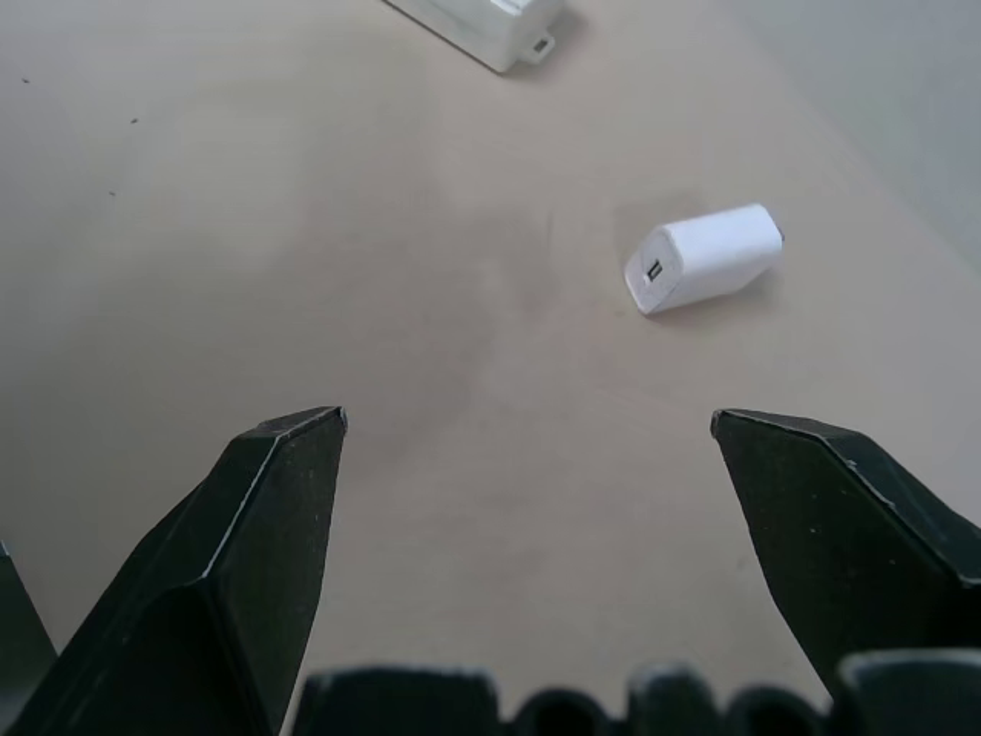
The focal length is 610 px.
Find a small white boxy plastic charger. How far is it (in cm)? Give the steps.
Location: (707, 256)
Endpoints: (626, 277), (782, 237)
Span in the image = sqrt((782 - 626)^2 + (277 - 237)^2) = 161 px
Actual span: about 6.1 cm
Distance from the camera = focal length * actual span / span in the image = 610 * 6.1 / 161 = 23.1 cm
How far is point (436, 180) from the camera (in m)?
0.25
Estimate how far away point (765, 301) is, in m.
0.27
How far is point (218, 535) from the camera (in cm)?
6.1
